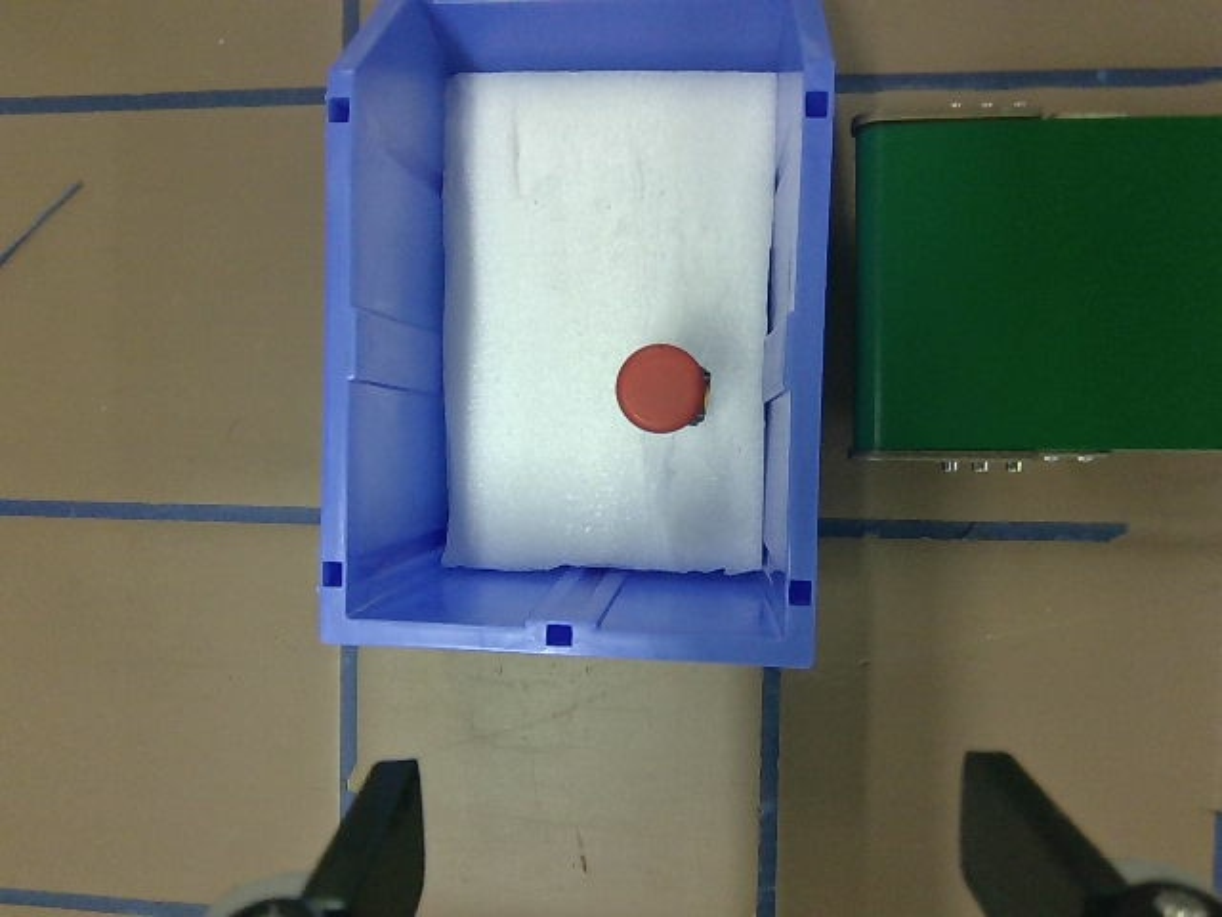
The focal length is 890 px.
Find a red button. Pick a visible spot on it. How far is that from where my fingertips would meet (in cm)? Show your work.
Where the fingertips would meet: at (685, 779), depth ≈ 16.0 cm
Red button: at (659, 388), depth ≈ 37.6 cm
Ahead = object depth - fingertip depth = 37.6 - 16.0 = 21.6 cm
Right of the fingertips ≈ 0.6 cm
Down from the fingertips ≈ -8.9 cm
Straight-line distance = sqrt(ahead^2 + right^2 + down^2) = sqrt(21.6^2 + 0.6^2 + (-8.9)^2) = 23.4 cm
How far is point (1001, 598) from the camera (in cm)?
47.1
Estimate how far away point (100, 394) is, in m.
0.517
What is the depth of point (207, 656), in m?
0.515
